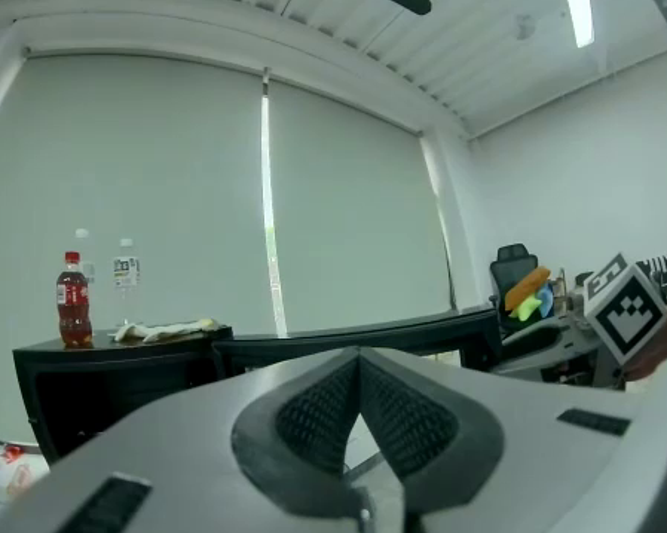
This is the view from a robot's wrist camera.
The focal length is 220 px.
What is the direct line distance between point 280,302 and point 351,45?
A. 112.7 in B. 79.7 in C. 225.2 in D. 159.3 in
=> B. 79.7 in
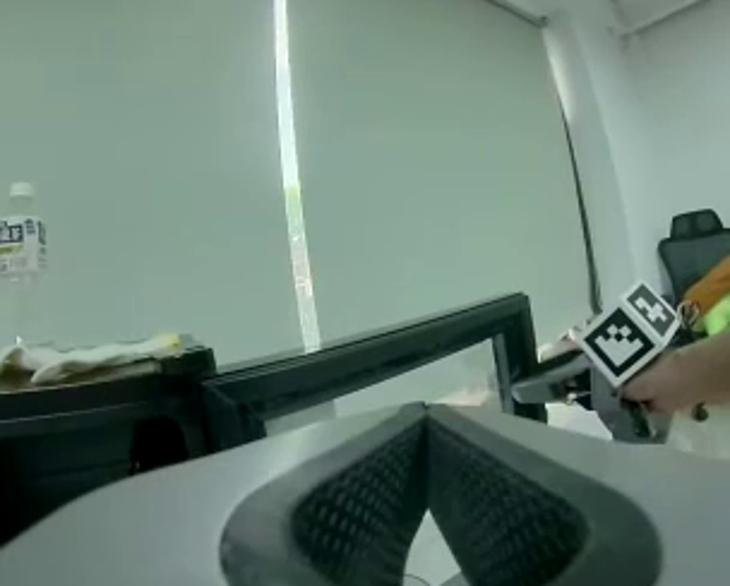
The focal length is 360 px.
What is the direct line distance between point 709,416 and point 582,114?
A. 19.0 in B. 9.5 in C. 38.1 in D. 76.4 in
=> D. 76.4 in
